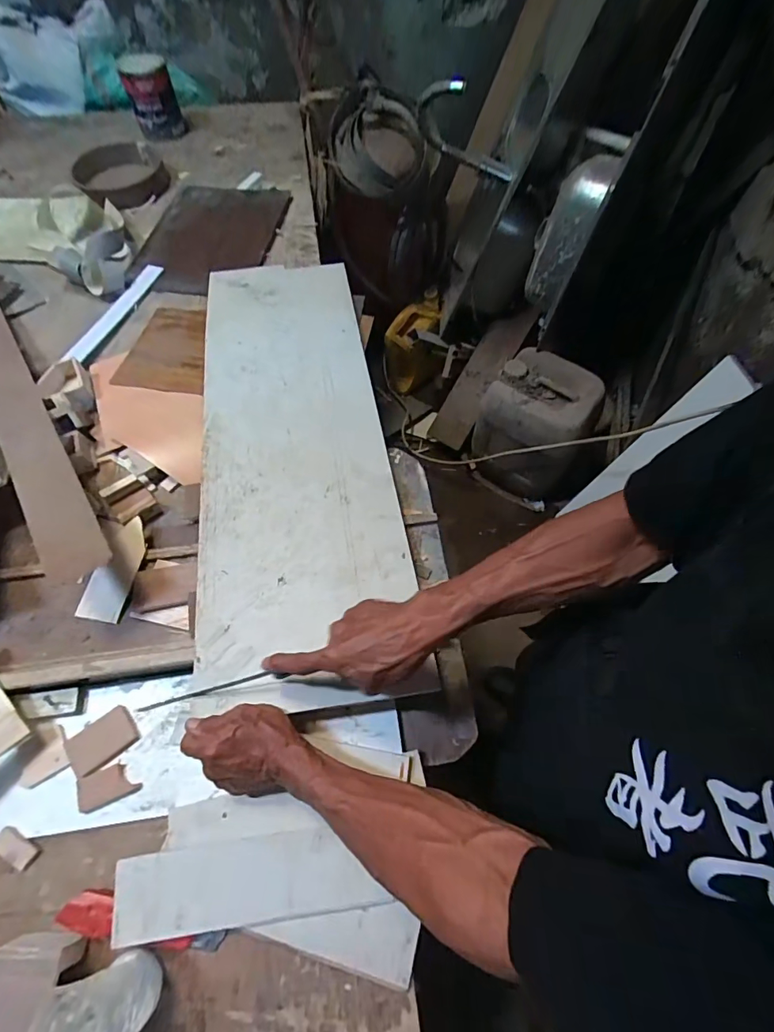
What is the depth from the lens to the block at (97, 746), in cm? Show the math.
Edges: (69, 764), (134, 720)
Real size across the line of sight ~ 8.6 cm
Size in the image = sqrt((134 - 69)**2 + (764 - 720)**2) = 78 px
Focal length ~ 450 px
Distance from the camera = focal length * real size / size in the image = 450 * 8.6 / 78 = 49.6 cm
